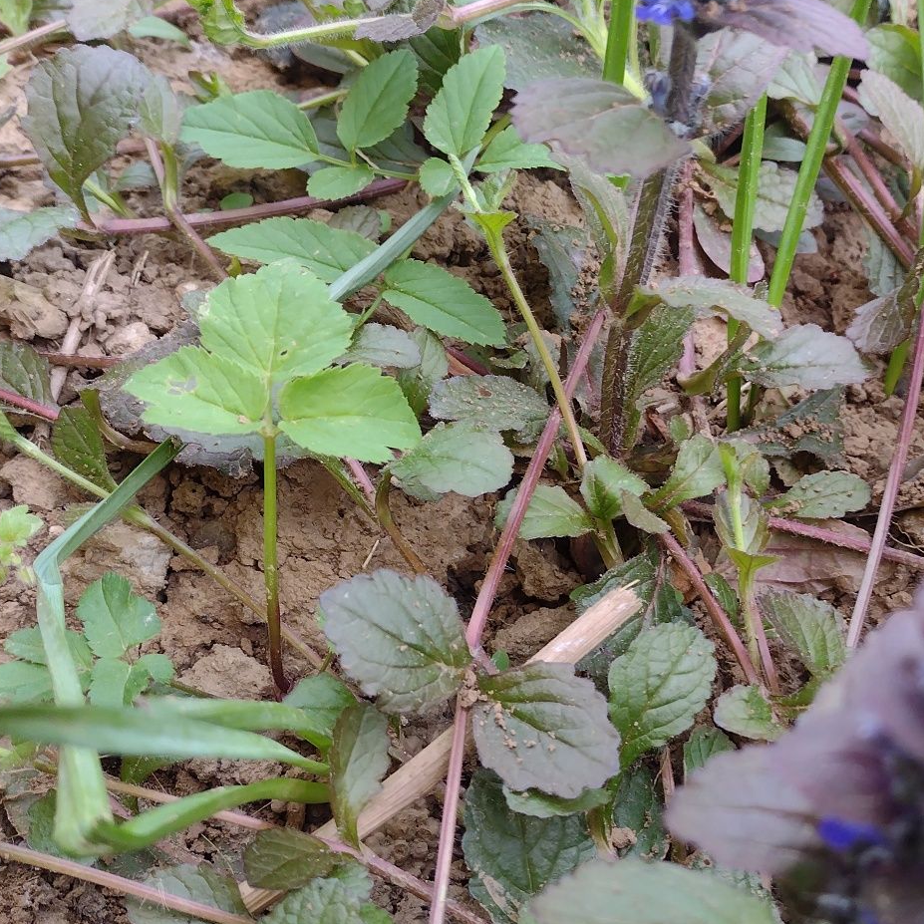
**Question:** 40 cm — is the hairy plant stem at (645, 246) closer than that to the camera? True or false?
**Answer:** true

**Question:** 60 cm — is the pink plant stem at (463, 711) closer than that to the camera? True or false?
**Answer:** true

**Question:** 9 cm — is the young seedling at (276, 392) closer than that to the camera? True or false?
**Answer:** false

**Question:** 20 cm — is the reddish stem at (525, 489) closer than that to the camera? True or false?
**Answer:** false

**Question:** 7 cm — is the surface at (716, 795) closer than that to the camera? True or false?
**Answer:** false

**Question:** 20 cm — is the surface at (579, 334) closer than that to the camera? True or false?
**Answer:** false

